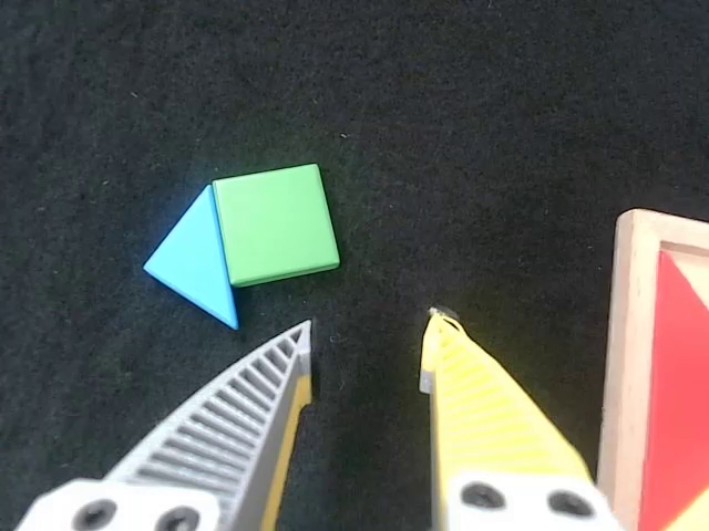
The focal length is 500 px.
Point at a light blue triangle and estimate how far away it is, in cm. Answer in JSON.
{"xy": [194, 267], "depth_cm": 15.6}
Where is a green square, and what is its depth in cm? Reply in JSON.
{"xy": [275, 225], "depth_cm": 16.1}
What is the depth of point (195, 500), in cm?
7.5
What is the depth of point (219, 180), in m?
0.162
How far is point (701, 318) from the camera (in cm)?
17.2
